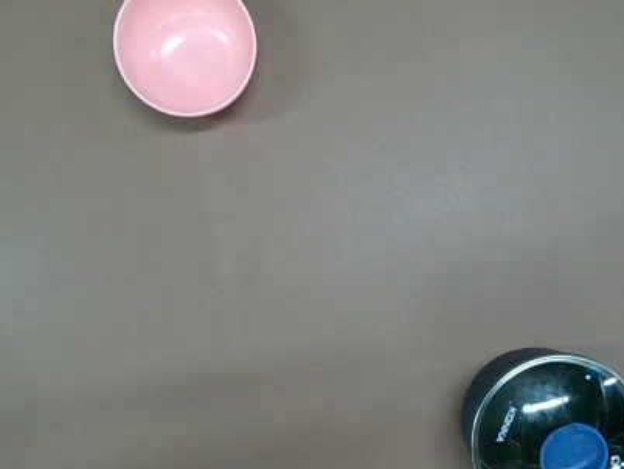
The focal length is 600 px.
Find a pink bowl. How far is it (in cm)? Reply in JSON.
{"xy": [183, 31], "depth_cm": 61.0}
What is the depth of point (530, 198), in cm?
63.9
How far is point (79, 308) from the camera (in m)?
0.642
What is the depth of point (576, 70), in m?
0.627
